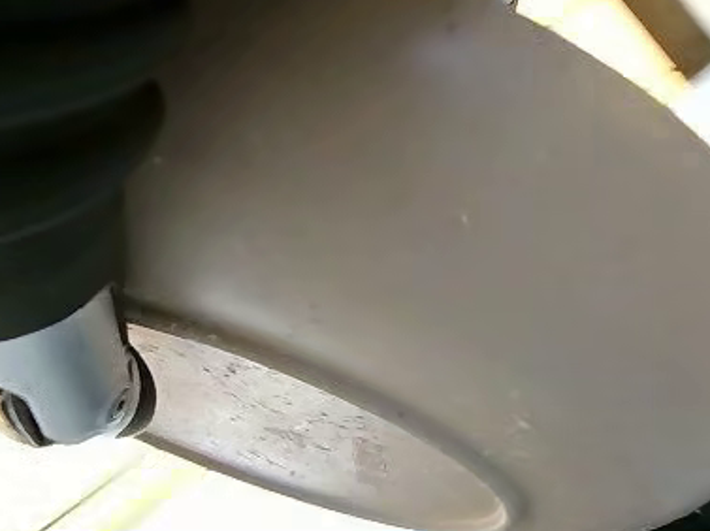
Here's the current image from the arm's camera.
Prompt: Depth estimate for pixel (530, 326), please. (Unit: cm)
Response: 7.9 centimetres

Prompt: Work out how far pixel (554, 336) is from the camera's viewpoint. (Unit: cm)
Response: 8.0 centimetres

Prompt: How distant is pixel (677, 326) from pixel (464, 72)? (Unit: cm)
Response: 4.5 centimetres

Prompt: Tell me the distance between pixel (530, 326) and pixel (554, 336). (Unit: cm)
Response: 0.4 centimetres

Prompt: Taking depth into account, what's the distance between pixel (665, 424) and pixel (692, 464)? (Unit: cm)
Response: 1.1 centimetres

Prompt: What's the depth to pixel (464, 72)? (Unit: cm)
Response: 7.6 centimetres

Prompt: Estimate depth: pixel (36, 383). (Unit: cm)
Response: 8.2 centimetres

